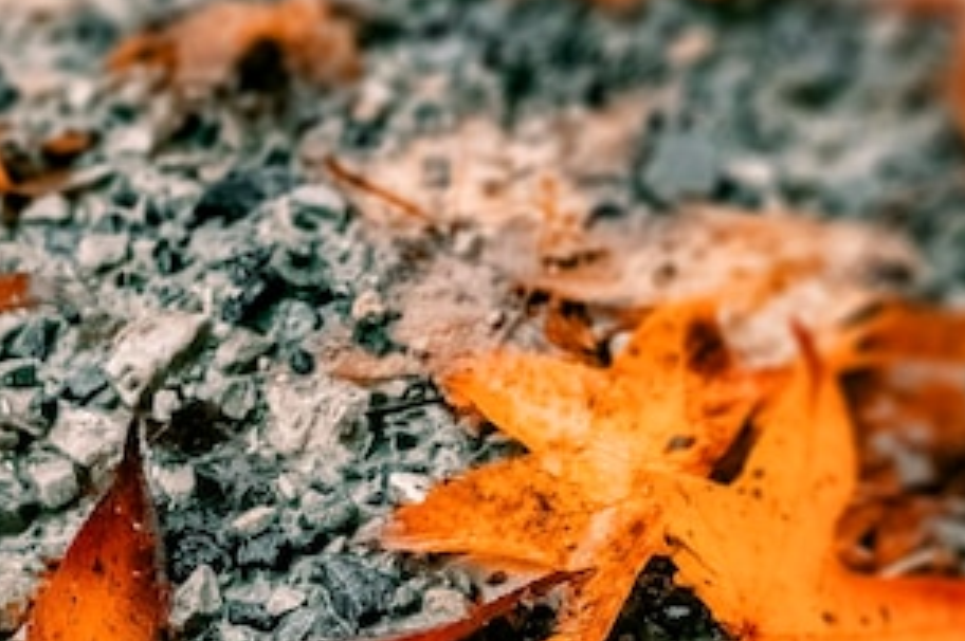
What depth does the camera see the yellow maple leaf at (585, 458) at? No need to be exact. Don't use digits.
twelve inches
Depth reading at the surface at (290, 287)? No need to be exact. Don't use digits.
thirteen inches
In this picture, how far from the camera is the surface at (461, 125)? No need to be exact. Don't use digits.
fifteen inches
Between the yellow maple leaf at (585, 458) and the surface at (461, 125), how far is it? No need to be exact. Don't use digits.
four inches
Give the depth of the surface at (182, 442) relative to the camera. No need to be exact. Don't use digits.
thirteen inches
How far back from the lens is the surface at (331, 461)? No need to be exact. Don't use digits.
twelve inches
